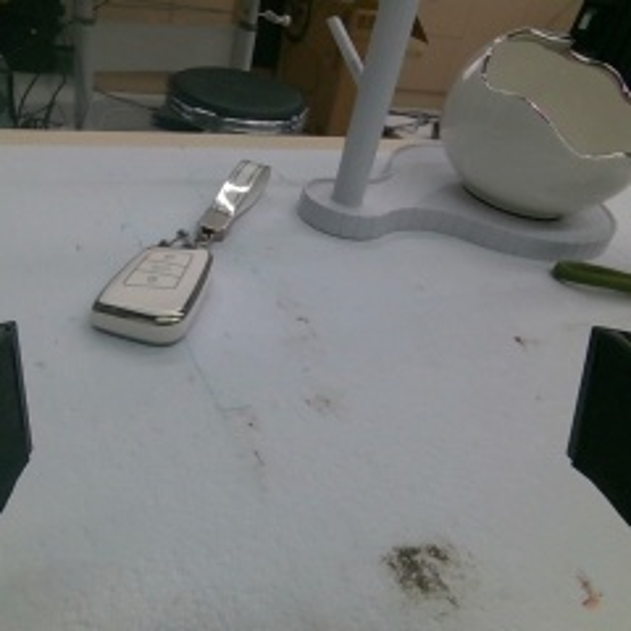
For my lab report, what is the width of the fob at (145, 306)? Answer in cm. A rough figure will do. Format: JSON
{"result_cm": 4}
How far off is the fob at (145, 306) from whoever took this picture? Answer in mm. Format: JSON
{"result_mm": 240}
